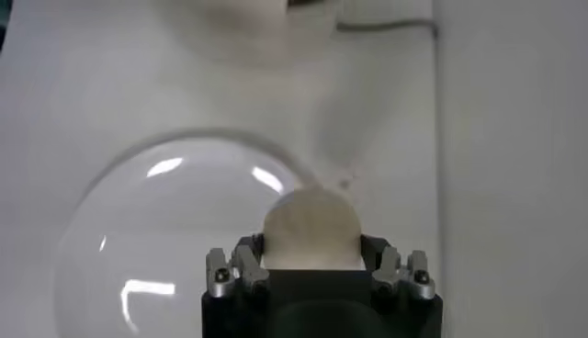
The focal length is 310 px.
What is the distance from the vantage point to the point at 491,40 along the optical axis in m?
0.415

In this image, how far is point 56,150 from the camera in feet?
1.084

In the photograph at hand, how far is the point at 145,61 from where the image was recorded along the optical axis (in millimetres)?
358

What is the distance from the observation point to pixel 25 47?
336mm

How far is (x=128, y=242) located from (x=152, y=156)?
0.096 meters

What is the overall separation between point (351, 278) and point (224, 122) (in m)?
0.255

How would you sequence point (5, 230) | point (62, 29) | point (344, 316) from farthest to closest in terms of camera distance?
point (62, 29), point (5, 230), point (344, 316)

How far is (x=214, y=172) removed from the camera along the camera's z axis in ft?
1.154

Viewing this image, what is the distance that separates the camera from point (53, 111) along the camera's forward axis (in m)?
0.334

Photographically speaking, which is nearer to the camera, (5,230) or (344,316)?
(344,316)

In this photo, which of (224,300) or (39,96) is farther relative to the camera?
(39,96)

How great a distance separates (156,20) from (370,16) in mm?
278

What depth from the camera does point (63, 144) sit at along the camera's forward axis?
13.08 inches

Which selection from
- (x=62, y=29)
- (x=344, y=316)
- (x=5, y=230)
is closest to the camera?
(x=344, y=316)

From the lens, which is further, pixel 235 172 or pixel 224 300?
pixel 235 172

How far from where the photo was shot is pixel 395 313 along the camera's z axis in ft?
0.452

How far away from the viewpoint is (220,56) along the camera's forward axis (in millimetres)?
375

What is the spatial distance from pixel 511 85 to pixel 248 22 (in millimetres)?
342

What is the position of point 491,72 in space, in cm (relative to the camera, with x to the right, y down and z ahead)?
(26.5, -13.7, 41.1)

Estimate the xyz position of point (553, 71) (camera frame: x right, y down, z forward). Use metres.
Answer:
(0.284, -0.112, 0.335)

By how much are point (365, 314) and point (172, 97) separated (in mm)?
325

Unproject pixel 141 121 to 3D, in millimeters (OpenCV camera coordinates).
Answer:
(-171, -56, 333)

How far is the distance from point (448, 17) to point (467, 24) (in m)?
0.030
